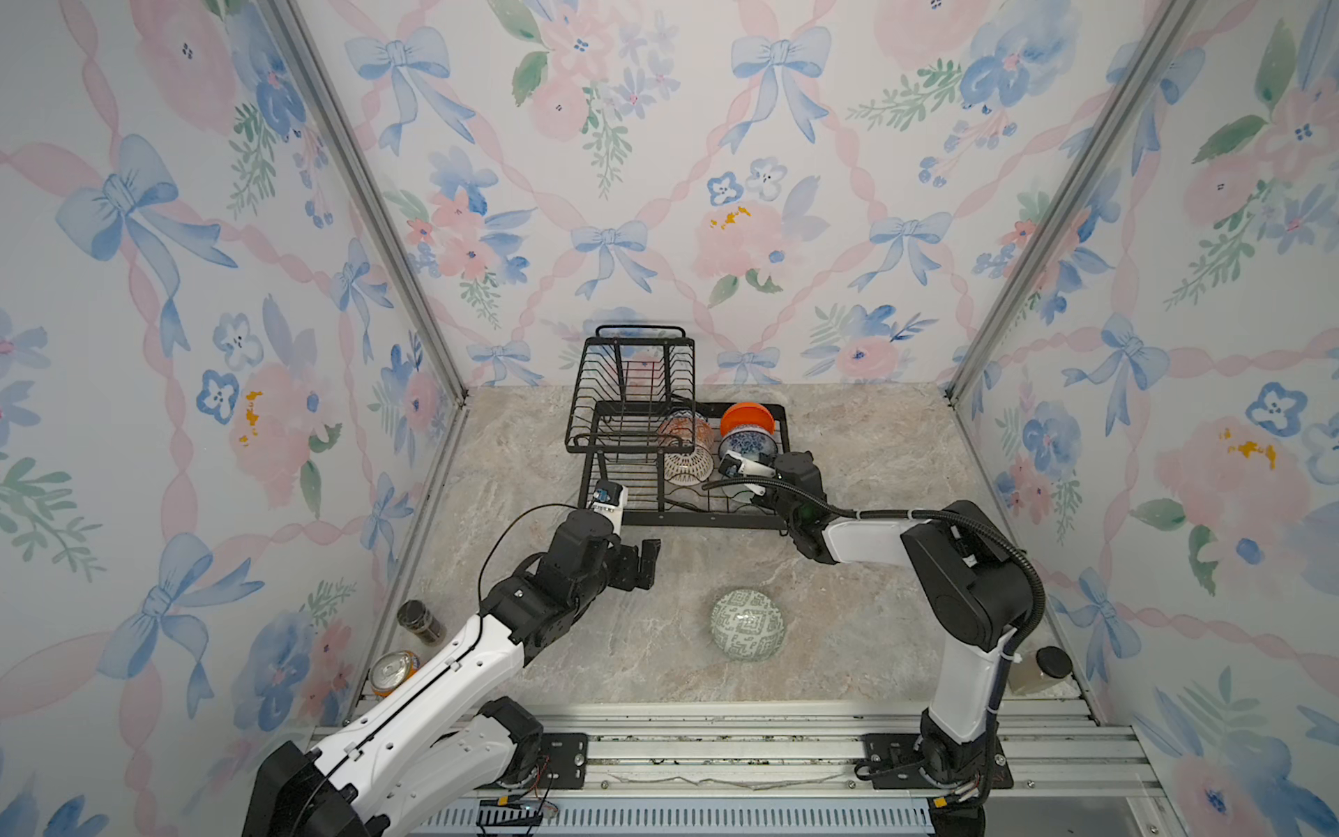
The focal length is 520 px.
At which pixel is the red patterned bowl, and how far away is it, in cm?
(685, 427), 82.1 cm
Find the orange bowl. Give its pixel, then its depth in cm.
(743, 414), 107.3 cm
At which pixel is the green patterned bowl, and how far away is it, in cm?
(747, 626), 87.3 cm
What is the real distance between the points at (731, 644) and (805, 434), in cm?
50.5
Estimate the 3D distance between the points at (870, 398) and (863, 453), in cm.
17.1
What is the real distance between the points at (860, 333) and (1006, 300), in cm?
28.2
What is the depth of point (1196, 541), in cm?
68.6
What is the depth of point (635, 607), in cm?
90.3
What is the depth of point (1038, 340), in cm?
100.7
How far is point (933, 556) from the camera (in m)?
0.53
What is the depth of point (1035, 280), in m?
1.00
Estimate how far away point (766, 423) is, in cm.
107.4
